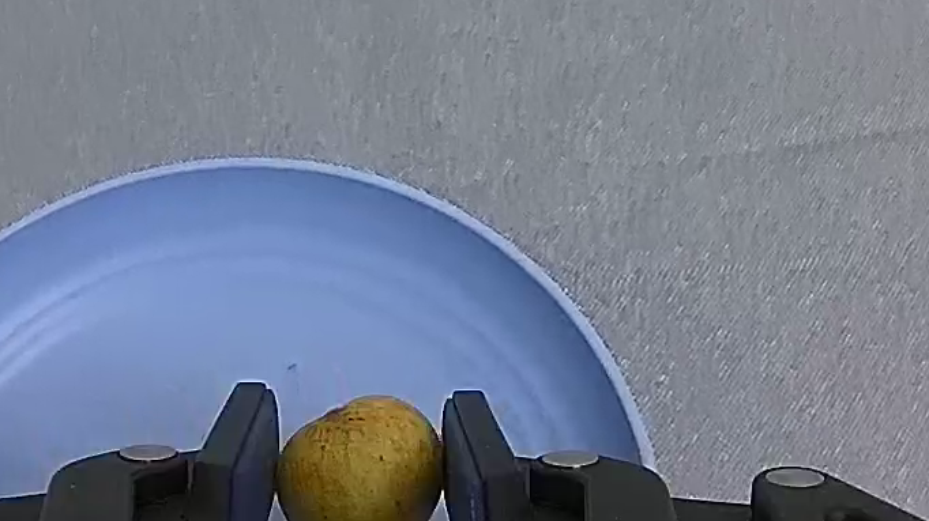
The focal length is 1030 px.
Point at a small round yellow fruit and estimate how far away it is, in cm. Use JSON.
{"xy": [367, 468], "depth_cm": 12.8}
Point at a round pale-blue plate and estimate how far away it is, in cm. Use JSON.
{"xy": [109, 321], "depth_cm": 25.4}
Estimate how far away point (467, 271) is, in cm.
23.2
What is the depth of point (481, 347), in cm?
22.8
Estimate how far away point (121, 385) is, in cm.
24.5
